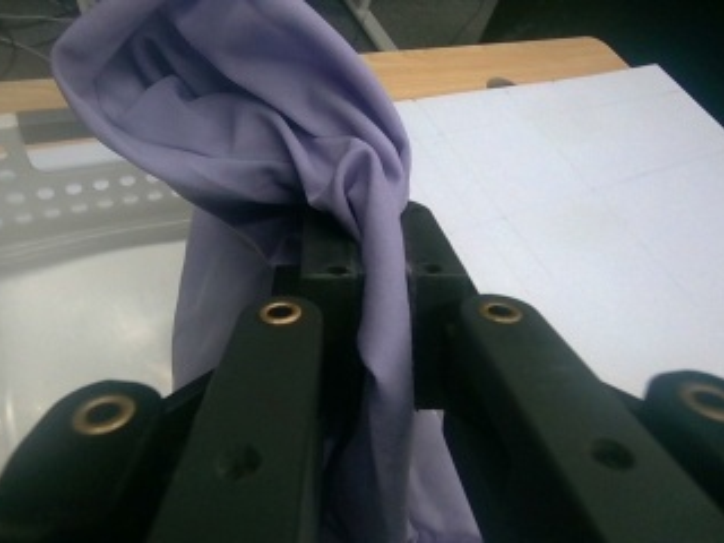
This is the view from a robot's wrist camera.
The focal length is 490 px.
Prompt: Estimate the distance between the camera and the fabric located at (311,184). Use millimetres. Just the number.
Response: 104

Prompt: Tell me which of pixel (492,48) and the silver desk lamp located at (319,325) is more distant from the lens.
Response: no silver desk lamp visible

